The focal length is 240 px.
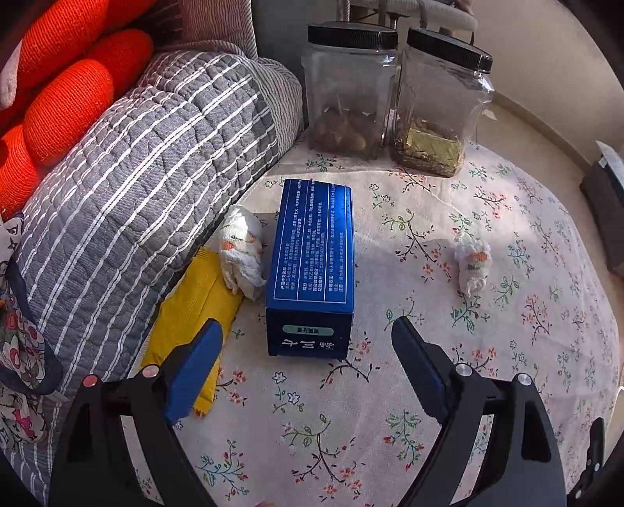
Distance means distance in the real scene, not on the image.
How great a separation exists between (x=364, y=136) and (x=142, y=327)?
30.5 cm

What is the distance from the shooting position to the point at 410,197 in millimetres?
229

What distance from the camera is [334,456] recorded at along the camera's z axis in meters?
0.13

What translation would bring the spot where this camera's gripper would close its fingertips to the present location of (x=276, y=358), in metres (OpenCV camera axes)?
(-0.023, 0.040, 0.036)

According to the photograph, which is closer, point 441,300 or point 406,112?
point 441,300

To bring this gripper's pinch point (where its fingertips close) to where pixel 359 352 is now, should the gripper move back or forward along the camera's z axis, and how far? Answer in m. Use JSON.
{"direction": "forward", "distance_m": 0.035}

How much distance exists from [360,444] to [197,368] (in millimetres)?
132

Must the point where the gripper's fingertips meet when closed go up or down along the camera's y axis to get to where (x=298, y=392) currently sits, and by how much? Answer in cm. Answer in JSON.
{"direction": "down", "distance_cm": 6.1}

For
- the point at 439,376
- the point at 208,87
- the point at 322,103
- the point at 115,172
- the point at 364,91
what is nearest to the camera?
the point at 439,376

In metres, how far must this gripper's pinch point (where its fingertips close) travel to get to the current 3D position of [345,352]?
0.04

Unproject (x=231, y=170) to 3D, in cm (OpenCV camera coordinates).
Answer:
(-7.2, -8.4, 21.0)

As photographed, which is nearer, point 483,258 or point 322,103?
point 483,258

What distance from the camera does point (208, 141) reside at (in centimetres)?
17.0

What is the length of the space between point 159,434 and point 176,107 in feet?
0.70

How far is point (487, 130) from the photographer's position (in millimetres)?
306

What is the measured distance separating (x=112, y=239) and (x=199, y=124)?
112 millimetres

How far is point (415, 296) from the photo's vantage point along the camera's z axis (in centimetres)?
18.2

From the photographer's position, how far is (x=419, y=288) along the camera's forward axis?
185mm

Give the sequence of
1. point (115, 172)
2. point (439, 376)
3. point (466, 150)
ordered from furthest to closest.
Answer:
point (466, 150) > point (115, 172) > point (439, 376)

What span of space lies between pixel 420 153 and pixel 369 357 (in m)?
0.22

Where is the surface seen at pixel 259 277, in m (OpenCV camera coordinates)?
(-0.036, 0.014, 0.177)

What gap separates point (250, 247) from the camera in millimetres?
181

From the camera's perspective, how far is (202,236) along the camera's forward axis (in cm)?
21.6

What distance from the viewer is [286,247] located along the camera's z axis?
163 millimetres

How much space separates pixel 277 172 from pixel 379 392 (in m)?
0.24

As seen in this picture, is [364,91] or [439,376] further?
[364,91]

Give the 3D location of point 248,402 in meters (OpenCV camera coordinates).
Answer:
(-0.044, 0.107, 0.152)
